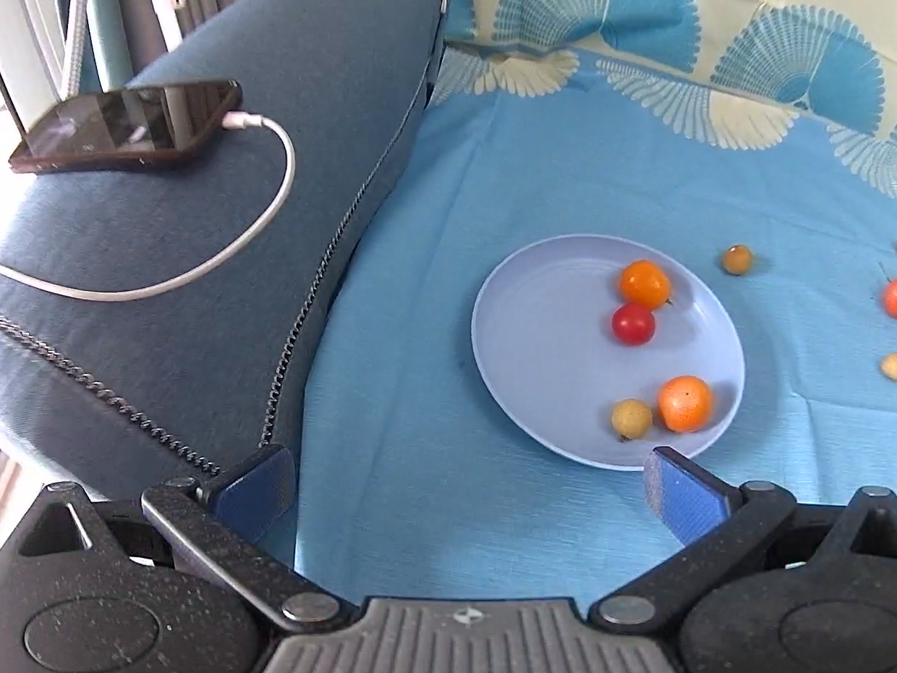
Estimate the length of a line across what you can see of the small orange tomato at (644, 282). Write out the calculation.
True span ≈ 4.0 cm
Opposite edges: (621, 274), (671, 293)
Span in pixels = √((671 − 621)² + (293 − 274)²) = 53 px
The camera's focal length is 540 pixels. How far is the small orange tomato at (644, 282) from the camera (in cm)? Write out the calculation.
Depth = focal length × true span / span in pixels = 540 × 4.0 / 53 = 40.8 cm
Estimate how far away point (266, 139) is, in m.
0.28
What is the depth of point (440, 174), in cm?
46.3
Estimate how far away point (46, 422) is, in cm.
16.6
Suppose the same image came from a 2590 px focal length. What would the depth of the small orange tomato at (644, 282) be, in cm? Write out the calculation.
Depth = focal length × true span / span in pixels = 2590 × 4.0 / 53 = 195.5 cm
